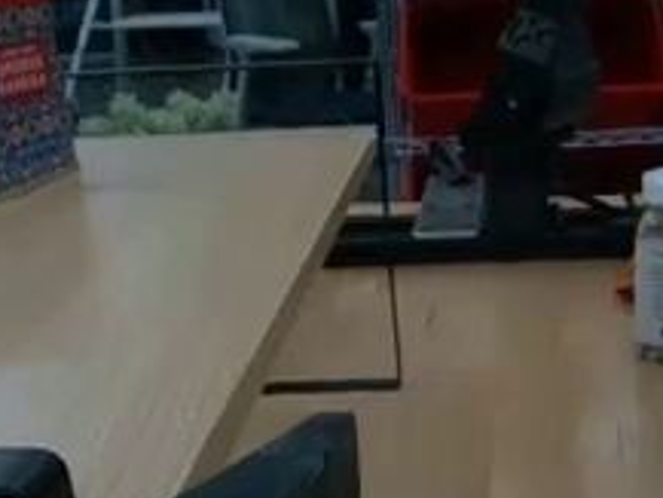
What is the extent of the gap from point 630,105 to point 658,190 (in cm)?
153.9

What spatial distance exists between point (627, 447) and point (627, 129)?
1635mm

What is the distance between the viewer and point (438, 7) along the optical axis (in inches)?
78.89

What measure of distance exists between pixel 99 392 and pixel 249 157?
9.73 inches

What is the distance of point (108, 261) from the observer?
0.34 metres

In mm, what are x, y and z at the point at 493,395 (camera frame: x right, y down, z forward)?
(89, 80, 534)

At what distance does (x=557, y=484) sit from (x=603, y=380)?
0.365 feet

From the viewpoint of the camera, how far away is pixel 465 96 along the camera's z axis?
1947 millimetres

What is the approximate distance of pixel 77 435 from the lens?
21.5cm

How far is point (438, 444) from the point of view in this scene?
489 mm

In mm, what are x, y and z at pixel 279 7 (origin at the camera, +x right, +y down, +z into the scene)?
(-165, -845, 3608)

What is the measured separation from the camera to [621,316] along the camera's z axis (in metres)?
0.62

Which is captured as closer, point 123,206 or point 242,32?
point 123,206

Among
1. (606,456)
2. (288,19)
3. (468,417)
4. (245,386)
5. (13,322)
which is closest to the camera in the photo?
(245,386)

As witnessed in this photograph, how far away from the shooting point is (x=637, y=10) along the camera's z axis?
205.6 centimetres

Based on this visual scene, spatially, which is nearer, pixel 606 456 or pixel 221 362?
pixel 221 362

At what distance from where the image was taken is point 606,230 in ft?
2.43

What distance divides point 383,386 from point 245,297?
0.28m

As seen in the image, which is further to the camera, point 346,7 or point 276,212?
point 346,7

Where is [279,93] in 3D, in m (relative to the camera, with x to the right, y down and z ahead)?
(-0.163, -0.535, 3.536)

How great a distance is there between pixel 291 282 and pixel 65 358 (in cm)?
6.9

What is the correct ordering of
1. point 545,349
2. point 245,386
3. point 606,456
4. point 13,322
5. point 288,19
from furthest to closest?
point 288,19, point 545,349, point 606,456, point 13,322, point 245,386

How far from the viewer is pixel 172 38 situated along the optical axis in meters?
5.12
